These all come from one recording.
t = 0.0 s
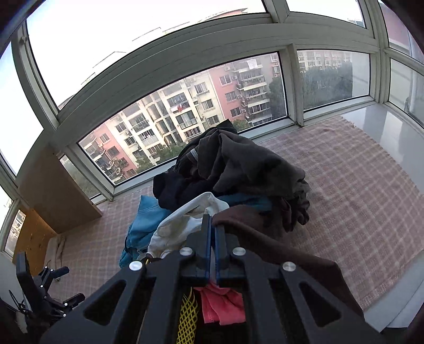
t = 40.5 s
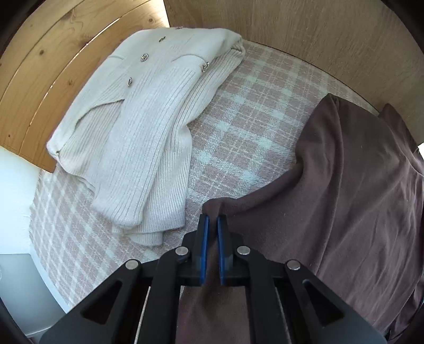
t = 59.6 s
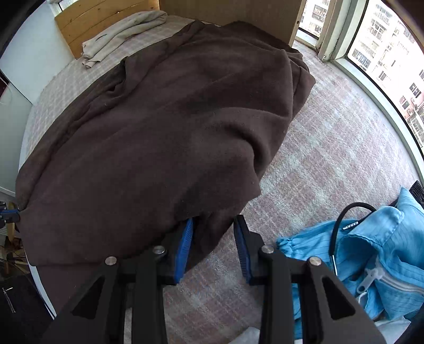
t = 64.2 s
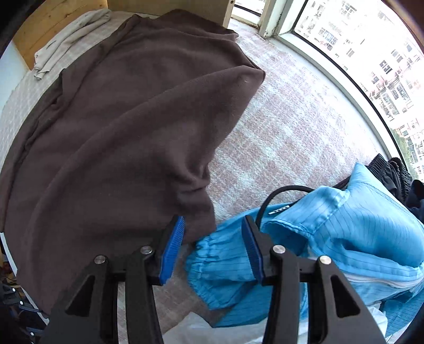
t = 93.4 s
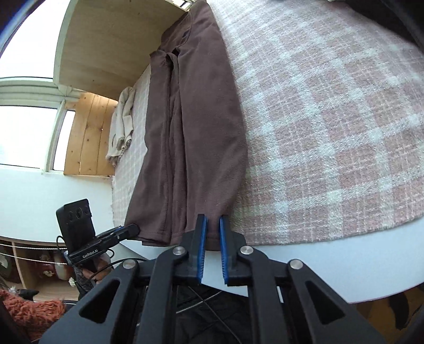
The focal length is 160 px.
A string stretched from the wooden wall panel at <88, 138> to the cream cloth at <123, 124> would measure 290 mm.
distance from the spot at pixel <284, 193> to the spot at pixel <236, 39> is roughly 233 mm
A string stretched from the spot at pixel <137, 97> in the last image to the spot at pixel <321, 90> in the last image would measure 587 mm.
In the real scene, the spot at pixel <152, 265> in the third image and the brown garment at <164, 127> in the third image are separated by 111 mm, point to point.
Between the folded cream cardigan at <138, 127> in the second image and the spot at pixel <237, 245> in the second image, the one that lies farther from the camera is the folded cream cardigan at <138, 127> in the second image.
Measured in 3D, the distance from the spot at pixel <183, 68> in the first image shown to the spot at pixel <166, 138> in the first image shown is 281 mm.
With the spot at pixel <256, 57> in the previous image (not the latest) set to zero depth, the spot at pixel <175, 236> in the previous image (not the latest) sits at -107 mm.
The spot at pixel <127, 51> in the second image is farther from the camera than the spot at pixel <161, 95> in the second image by 34 mm.
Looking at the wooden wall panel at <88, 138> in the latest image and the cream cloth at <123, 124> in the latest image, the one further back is the wooden wall panel.
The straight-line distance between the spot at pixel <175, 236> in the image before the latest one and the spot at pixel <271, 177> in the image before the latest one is 113 mm.
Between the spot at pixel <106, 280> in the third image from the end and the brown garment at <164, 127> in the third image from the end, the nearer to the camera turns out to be the spot at pixel <106, 280> in the third image from the end.
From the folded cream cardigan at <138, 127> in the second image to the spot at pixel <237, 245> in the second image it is 125 mm.
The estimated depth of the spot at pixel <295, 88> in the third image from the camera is 147 mm.
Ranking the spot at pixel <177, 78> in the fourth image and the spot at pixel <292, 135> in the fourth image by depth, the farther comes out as the spot at pixel <292, 135> in the fourth image.
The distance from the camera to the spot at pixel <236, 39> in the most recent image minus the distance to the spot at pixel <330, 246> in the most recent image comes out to 86 mm.
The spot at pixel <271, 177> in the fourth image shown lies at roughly 160 mm from the camera.
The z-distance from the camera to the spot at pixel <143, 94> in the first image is 432 mm.
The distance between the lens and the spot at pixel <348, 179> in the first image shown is 351 mm.
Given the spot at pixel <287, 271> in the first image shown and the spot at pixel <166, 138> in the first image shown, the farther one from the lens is the spot at pixel <166, 138> in the first image shown.
